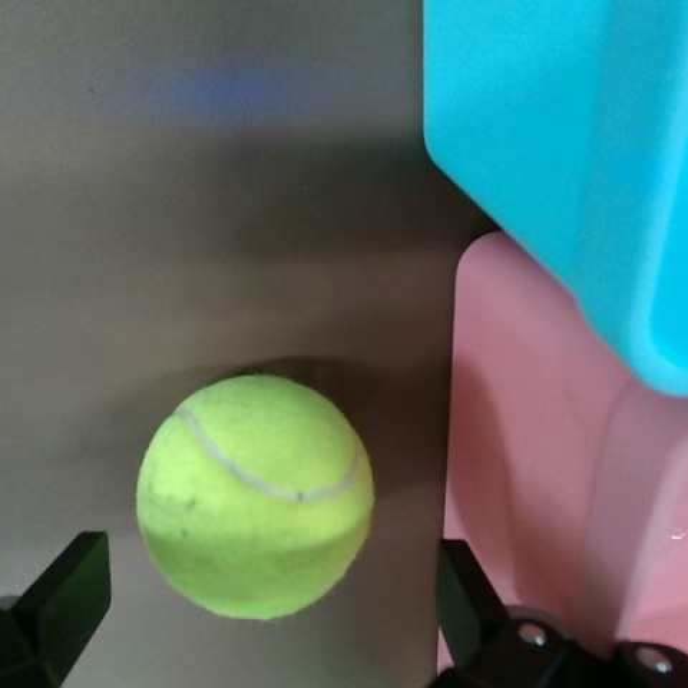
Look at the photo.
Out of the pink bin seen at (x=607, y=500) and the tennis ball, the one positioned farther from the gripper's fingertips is the pink bin.
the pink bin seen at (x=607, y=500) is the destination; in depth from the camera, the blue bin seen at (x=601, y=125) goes farther
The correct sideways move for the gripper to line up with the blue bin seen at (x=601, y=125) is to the right.
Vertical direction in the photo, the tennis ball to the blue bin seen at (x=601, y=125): up.
